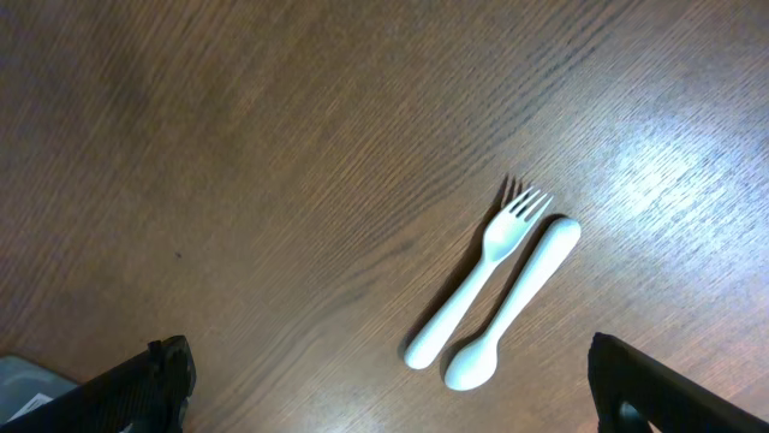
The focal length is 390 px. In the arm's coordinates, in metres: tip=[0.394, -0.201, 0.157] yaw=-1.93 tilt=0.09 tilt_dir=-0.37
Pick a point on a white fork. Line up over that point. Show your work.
White fork: pixel (508, 227)
Going straight down, the gripper lands at: (382, 185)
Error right in the picture ≈ 0.083 m
Error up in the picture ≈ -0.028 m
Picture right, in the arm's axes = (cos(yaw), sin(yaw)) = (cos(-1.93), sin(-1.93)) = (-0.352, -0.936)
Picture up, in the arm's axes = (-sin(yaw), cos(yaw)) = (0.936, -0.352)
Move = error right × picture right + error up × picture up = 0.083 × (-0.352, -0.936) + (-0.028) × (0.936, -0.352) = (-0.055, -0.068) m
Goal = tip + move = (0.394, -0.201) + (-0.055, -0.068) = (0.339, -0.269) m
Distance to move = √((-0.055)² + (-0.068)²) = 0.087 m
Lined up to begin with (within 0.02 m)? 0.087 ≥ 0.02, so no
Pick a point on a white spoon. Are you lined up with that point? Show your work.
White spoon: pixel (474, 362)
Going straight down, the gripper lands at: (382, 185)
Error right in the picture ≈ 0.069 m
Error up in the picture ≈ -0.135 m
Picture right, in the arm's axes = (cos(yaw), sin(yaw)) = (cos(-1.93), sin(-1.93)) = (-0.352, -0.936)
Picture up, in the arm's axes = (-sin(yaw), cos(yaw)) = (0.936, -0.352)
Move = error right × picture right + error up × picture up = 0.069 × (-0.352, -0.936) + (-0.135) × (0.936, -0.352) = (-0.151, -0.017) m
Goal = tip + move = (0.394, -0.201) + (-0.151, -0.017) = (0.243, -0.218) m
Distance to move = √((-0.151)² + (-0.017)²) = 0.152 m
Lined up (within 0.02 m)? 0.152 ≥ 0.02, so no
